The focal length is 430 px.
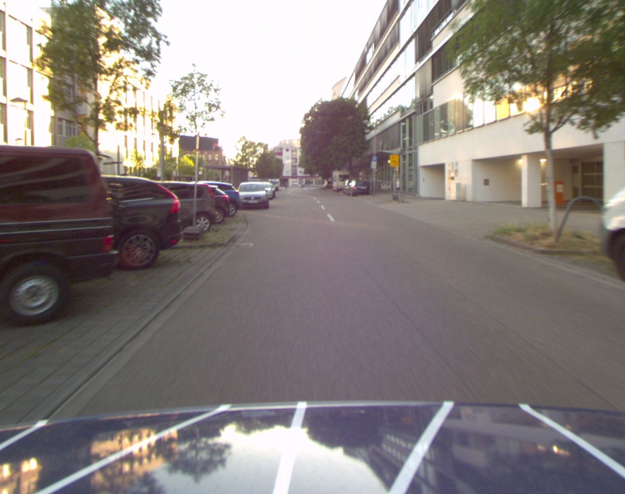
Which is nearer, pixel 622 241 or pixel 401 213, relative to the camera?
pixel 622 241

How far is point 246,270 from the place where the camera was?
27.7ft

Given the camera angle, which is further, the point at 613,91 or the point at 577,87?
the point at 577,87

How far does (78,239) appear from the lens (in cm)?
479

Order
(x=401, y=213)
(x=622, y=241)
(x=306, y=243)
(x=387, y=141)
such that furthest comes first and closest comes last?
(x=387, y=141) → (x=401, y=213) → (x=306, y=243) → (x=622, y=241)

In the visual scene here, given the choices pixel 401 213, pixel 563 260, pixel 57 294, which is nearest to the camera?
pixel 57 294

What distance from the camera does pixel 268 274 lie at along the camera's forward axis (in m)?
8.10

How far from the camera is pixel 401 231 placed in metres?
13.4

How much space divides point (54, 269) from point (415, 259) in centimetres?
647

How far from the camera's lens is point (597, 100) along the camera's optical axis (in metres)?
8.65

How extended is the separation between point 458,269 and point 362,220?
9253 mm

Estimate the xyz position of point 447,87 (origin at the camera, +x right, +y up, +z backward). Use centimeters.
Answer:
(855, 1014, -2654)

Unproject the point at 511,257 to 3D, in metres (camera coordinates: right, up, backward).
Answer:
(3.93, -0.17, -8.77)

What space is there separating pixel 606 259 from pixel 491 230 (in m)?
6.34

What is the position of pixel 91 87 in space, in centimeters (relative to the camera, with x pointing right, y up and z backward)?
(-485, 348, -896)

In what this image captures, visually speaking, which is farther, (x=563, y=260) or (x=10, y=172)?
(x=563, y=260)

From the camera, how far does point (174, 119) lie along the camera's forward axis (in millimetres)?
19205

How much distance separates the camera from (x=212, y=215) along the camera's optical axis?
42.5ft

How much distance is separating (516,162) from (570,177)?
3.06 meters

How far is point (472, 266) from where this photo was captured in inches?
319

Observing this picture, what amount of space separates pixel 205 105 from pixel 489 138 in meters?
14.0

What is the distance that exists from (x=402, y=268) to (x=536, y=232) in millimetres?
4360

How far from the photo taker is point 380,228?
1407 cm
